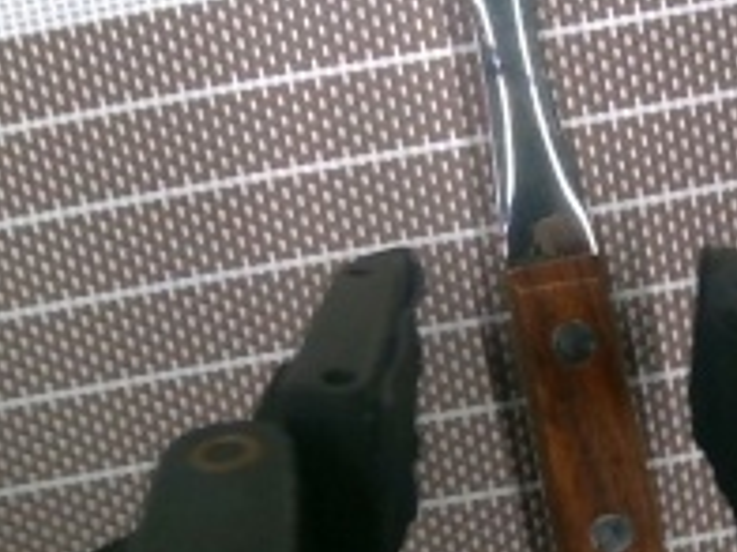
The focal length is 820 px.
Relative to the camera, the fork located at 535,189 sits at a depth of 11 centimeters.
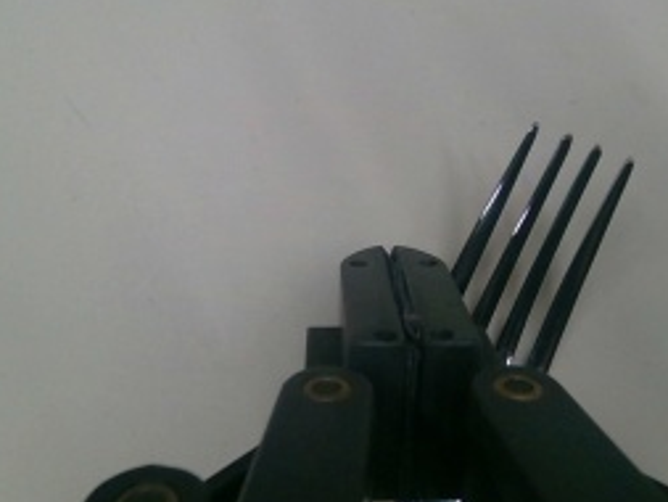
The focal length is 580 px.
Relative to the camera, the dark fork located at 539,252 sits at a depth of 11 centimeters.
